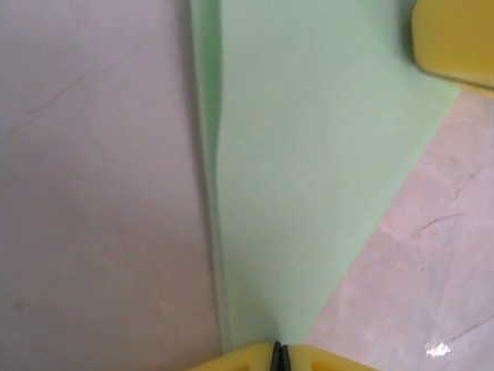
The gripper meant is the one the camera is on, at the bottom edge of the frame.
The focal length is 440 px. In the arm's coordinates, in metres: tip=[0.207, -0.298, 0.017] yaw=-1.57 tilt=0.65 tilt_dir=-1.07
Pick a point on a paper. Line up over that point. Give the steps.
Paper: pixel (305, 131)
Spot straight below the gripper: (273, 362)
Error right in the picture ≈ 0.007 m
Error up in the picture ≈ 0.048 m
Picture right, in the arm's axes = (cos(yaw), sin(yaw)) = (cos(-1.57), sin(-1.57)) = (0.001, -1.000)
Picture up, in the arm's axes = (-sin(yaw), cos(yaw)) = (1.000, 0.001)
Move = error right × picture right + error up × picture up = 0.007 × (0.001, -1.000) + 0.048 × (1.000, 0.001) = (0.048, -0.007) m
Target = tip + move = (0.207, -0.298) + (0.048, -0.007) = (0.255, -0.305) m
Length of the move = √(0.048² + (-0.007)²) = 0.049 m
Lined up already (within 0.02 m)? 0.049 ≥ 0.02, so no
